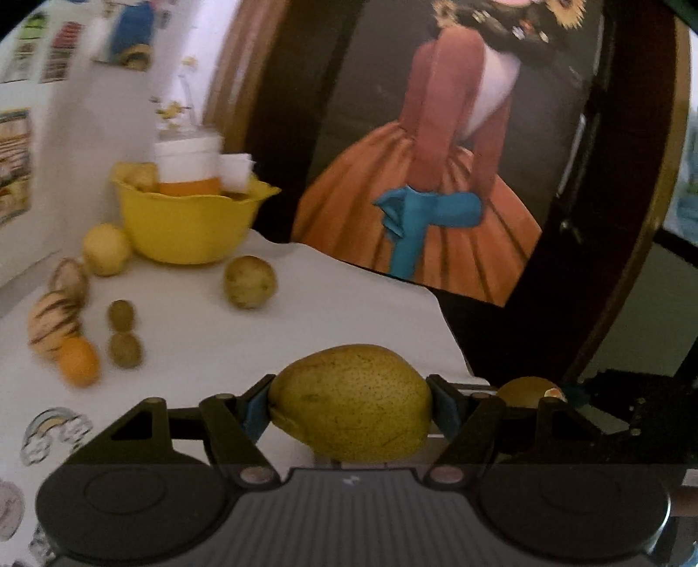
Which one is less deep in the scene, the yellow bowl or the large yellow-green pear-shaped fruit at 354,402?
The large yellow-green pear-shaped fruit.
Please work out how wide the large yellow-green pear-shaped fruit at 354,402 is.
Roughly 6cm.
